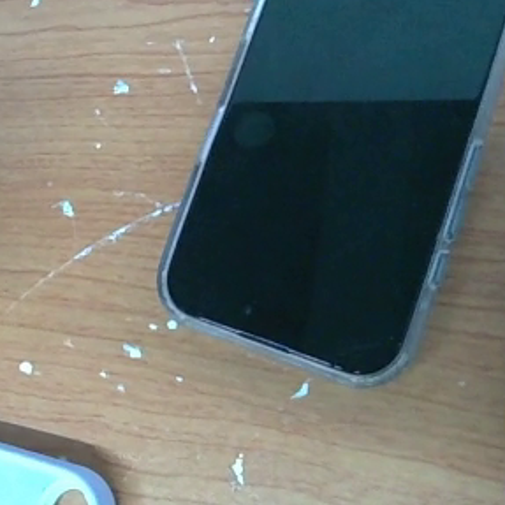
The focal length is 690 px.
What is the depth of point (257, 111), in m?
0.205
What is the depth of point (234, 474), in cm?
19.4
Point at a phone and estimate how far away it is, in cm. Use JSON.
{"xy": [319, 215], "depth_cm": 19.0}
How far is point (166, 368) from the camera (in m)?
0.210
